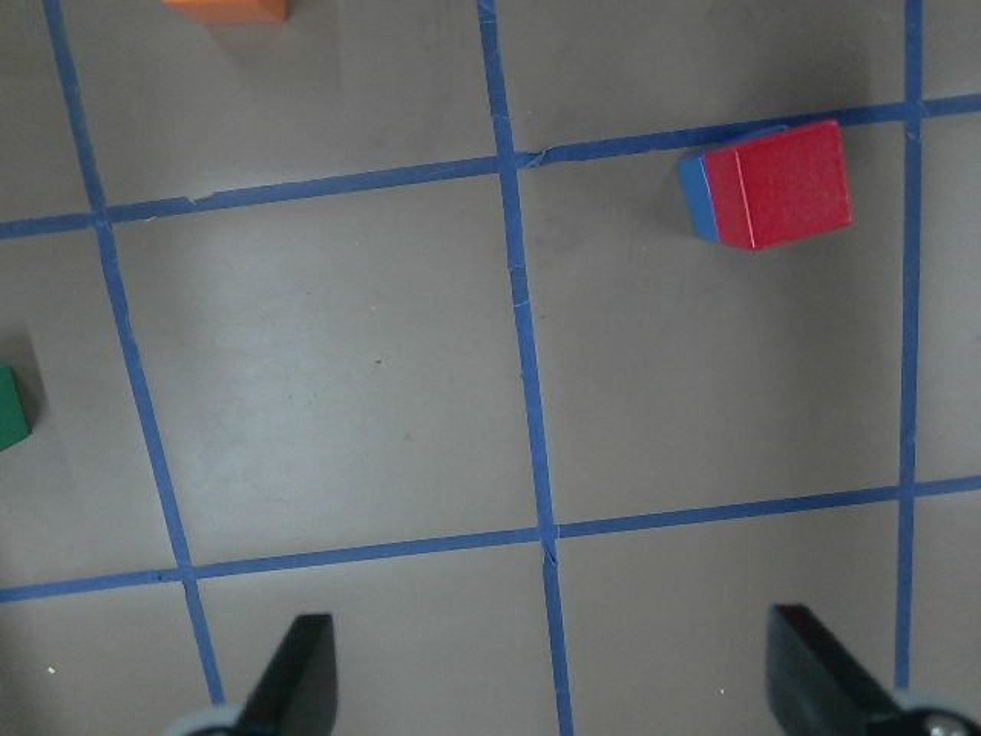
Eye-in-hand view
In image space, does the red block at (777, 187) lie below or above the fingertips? above
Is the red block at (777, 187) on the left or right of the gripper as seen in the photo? right
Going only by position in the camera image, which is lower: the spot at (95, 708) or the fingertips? the spot at (95, 708)
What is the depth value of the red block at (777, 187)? 32.7 cm
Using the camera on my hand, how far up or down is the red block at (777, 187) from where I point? up by 12.1 cm
